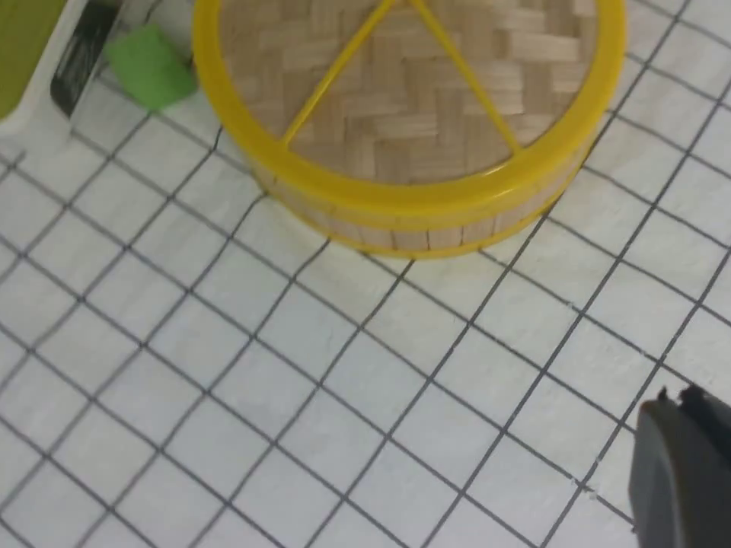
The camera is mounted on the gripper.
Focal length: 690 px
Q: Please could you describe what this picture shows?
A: A round woven item with yellow trim sits on a white surface with a dark grid pattern, with a small green object beside it and other items partly visible at the edges.
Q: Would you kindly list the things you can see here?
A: I can see a round yellow-rimmed woven basket, a small green object, part of a white and green item, and part of a dark grey object on a white surface with a dark grid.
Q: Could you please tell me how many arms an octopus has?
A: An octopus has eight arms.
Q: Ranking the spot at column 212, row 188 and the spot at column 514, row 461 by distance from the camera, which comes out farther?
A: The spot at column 212, row 188.
Q: Distance of the spot at column 258, row 483 relative to the basket at column 402, row 231 in centimetres? No need to be exact. Write numbers in words.
A: Sixteen centimetres.
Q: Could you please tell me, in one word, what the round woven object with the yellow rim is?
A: Basket
Q: How much distance separates the camera from the spot at column 410, row 84 in centimetres? No need to be exact. Write numbers in words.
A: Thirty-four centimetres.
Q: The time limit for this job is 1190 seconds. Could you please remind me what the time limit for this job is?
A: 1190 seconds
